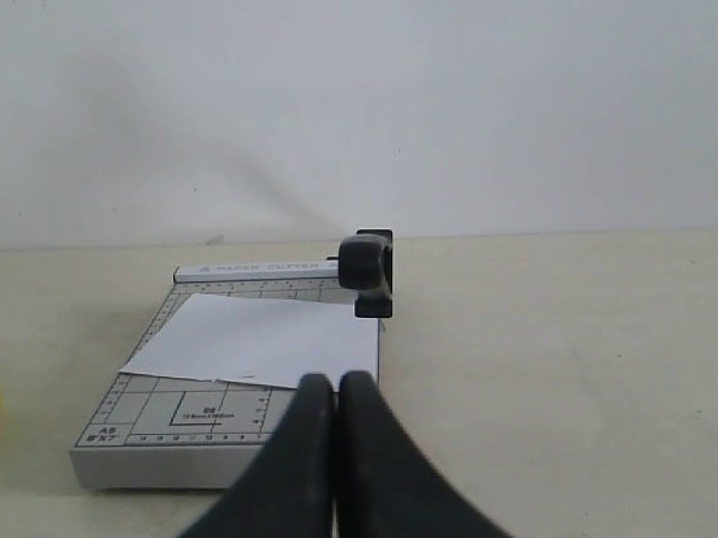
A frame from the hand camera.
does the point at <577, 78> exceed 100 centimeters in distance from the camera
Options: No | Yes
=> No
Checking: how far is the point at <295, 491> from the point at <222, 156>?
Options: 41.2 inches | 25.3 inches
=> 25.3 inches
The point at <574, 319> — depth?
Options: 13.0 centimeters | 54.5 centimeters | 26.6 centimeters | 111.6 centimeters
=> 54.5 centimeters
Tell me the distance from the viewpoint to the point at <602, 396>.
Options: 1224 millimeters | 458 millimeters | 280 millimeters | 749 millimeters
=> 458 millimeters
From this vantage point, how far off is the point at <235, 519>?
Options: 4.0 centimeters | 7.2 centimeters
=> 7.2 centimeters
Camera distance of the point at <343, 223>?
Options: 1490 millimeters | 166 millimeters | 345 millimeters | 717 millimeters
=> 717 millimeters
